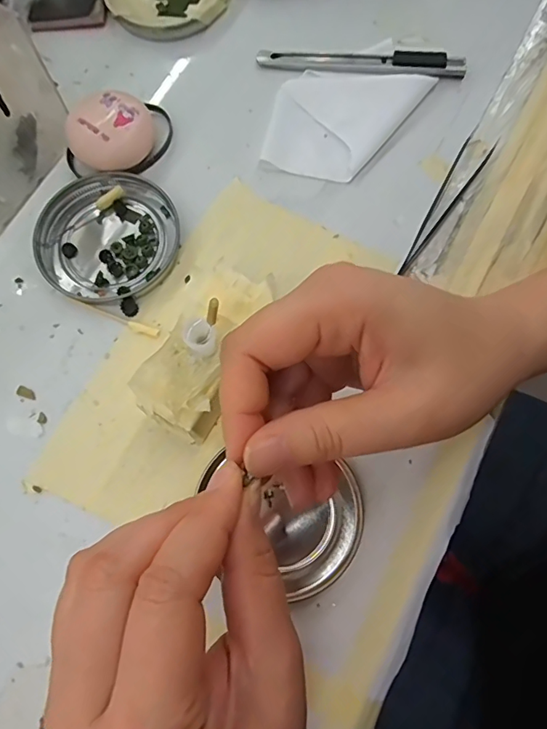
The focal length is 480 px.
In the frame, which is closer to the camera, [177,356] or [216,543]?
[216,543]

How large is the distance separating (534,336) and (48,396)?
0.772ft

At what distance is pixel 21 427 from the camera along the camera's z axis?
0.253 metres

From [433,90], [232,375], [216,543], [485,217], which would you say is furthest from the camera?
[433,90]

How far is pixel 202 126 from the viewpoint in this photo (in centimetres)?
30.6

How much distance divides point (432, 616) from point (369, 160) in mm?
352

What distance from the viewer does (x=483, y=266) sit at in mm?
264

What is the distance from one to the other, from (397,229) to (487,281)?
58mm

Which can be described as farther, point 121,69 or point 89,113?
point 121,69

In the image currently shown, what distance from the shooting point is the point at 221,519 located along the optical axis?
140 millimetres

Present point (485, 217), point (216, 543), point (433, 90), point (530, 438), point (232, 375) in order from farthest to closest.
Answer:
point (530, 438) > point (433, 90) > point (485, 217) > point (232, 375) > point (216, 543)

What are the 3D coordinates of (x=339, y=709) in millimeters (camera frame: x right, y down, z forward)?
(30, 156, 203)

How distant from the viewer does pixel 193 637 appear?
12.1 cm

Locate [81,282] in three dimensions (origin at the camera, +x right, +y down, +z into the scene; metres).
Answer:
(-0.107, -0.045, 0.276)

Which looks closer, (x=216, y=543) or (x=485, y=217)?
(x=216, y=543)

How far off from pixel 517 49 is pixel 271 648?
36.2cm

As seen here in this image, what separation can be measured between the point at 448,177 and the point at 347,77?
0.292 feet

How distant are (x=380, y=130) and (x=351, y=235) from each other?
2.78 inches

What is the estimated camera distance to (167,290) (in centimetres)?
27.2

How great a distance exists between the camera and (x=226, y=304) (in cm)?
23.2

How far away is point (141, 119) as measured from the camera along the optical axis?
28.6cm

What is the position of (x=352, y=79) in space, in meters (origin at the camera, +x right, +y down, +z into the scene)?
(0.049, -0.172, 0.303)

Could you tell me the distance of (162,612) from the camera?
4.72 inches
